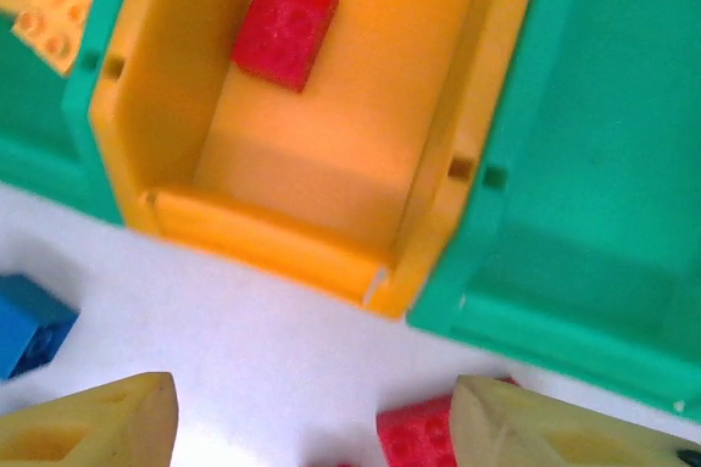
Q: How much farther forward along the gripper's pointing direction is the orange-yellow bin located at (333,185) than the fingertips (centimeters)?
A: 13.5 centimeters more.
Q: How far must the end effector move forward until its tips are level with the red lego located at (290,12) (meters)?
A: 0.153 meters along the approach axis.
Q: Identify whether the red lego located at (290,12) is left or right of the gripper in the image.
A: Left for the red lego located at (290,12).
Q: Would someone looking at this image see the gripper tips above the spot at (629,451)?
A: Yes.
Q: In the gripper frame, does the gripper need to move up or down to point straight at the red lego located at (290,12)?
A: It's up.
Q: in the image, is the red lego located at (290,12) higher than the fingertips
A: Yes.
